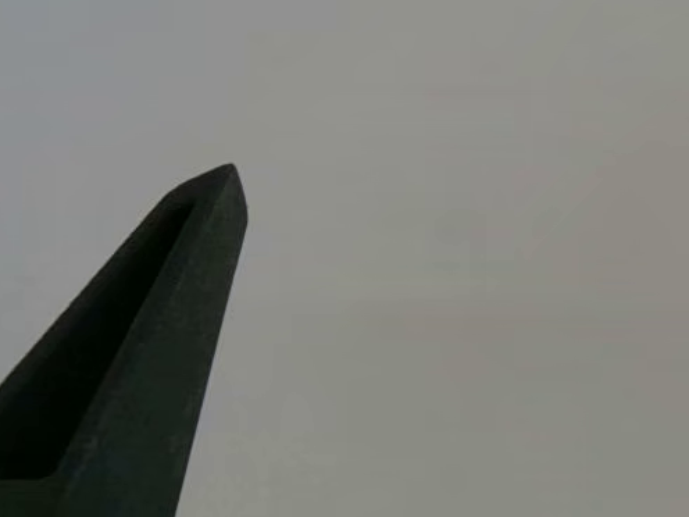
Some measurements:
**Please report the distance between the lens and the spot at 629,188. Use cm. Just the number.**
28.0

**Please report the distance between the lens and the spot at 6,60. Use cm. Just the number.**
38.1

**Please report the distance between the lens and the spot at 127,72. Use cm. Just the number.**
36.5

**Please report the distance between the lens and the spot at 429,407. Use cm. Just the number.**
22.8

